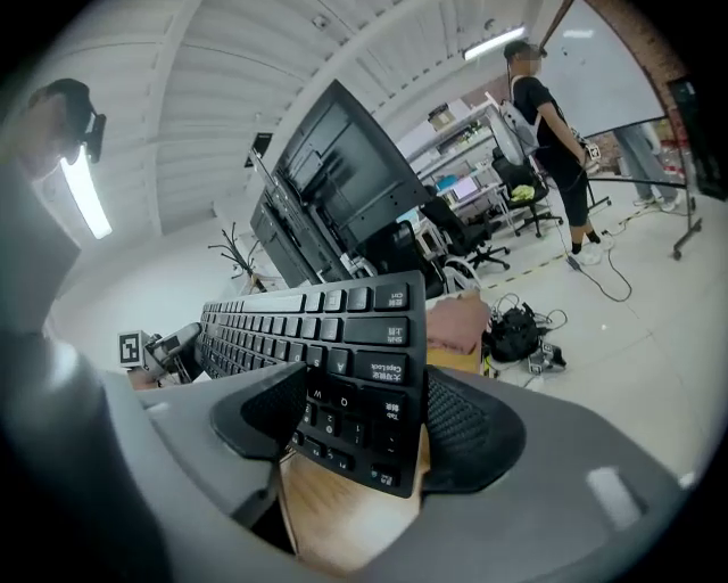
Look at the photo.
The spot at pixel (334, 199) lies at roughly 71.9 centimeters from the camera.
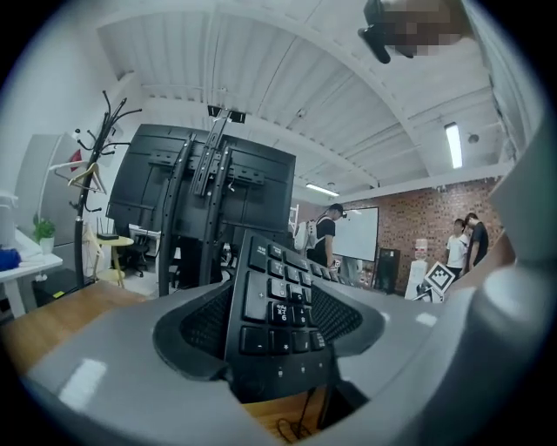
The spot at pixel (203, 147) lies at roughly 60.4 centimeters from the camera.
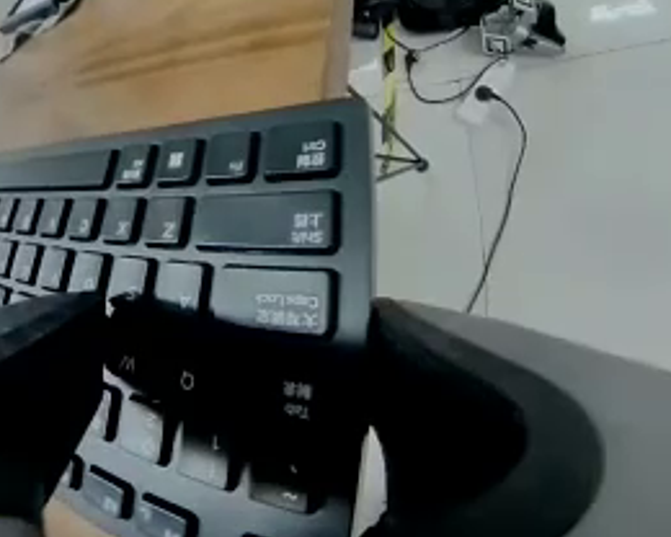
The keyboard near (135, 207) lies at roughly 10.9 centimeters from the camera.
